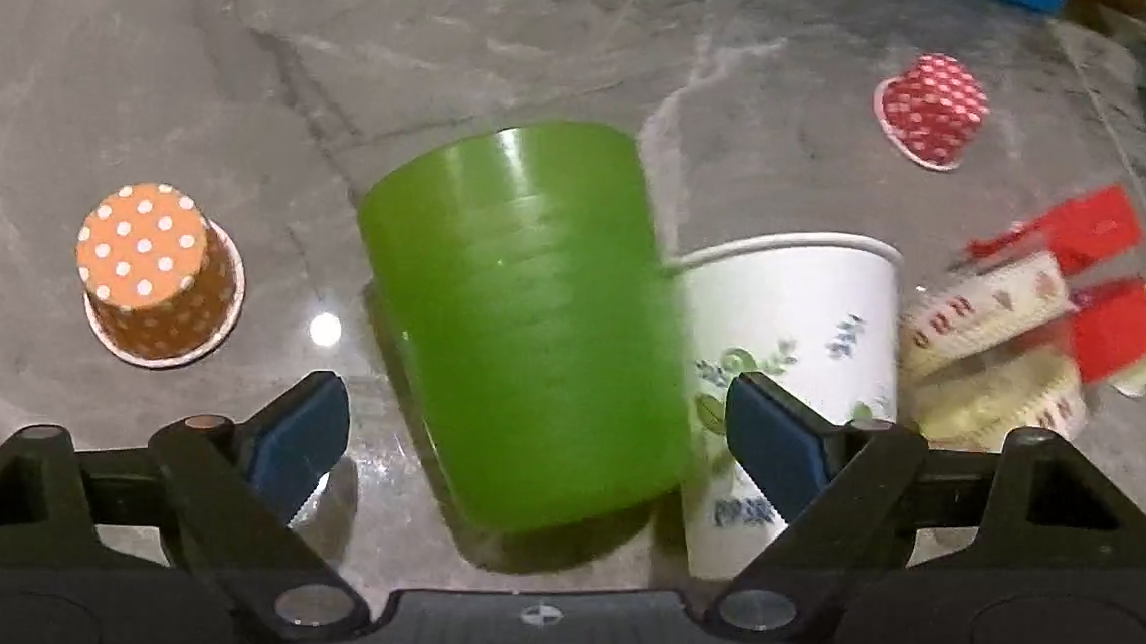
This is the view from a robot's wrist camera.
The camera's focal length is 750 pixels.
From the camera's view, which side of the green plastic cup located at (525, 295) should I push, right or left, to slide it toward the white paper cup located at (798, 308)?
left
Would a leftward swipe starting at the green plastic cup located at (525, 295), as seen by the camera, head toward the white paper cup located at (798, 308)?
no
